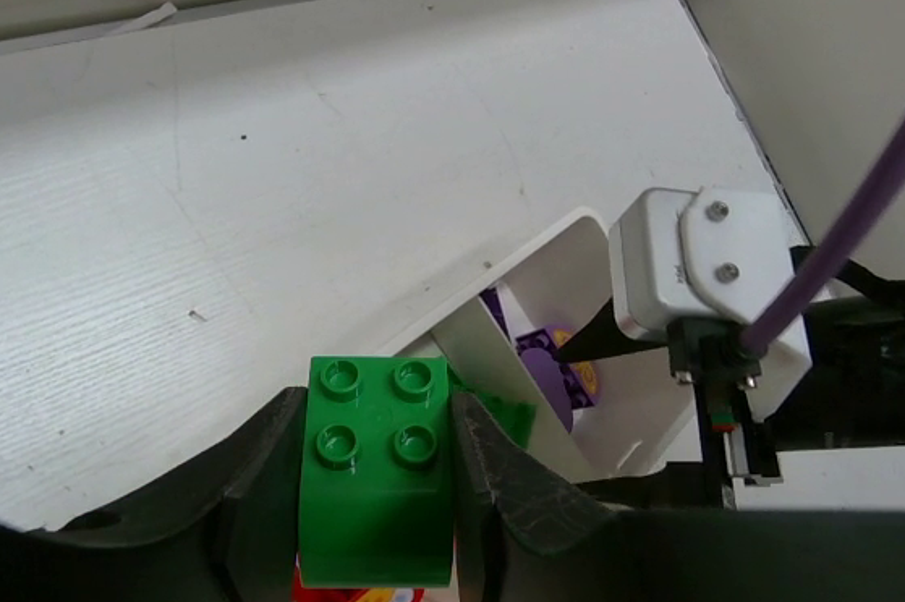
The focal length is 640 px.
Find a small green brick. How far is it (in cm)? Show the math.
Location: (376, 526)
Edge pixels: (376, 358), (376, 586)
Apparent span = 586 − 358 = 228 px
Actual span ≈ 5.0 cm
Distance from the camera = focal length × actual span ÷ apparent span = 640 × 5.0 ÷ 228 = 14.0 cm
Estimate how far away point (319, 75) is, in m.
0.423
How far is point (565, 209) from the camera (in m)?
0.502
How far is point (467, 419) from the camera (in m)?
0.122
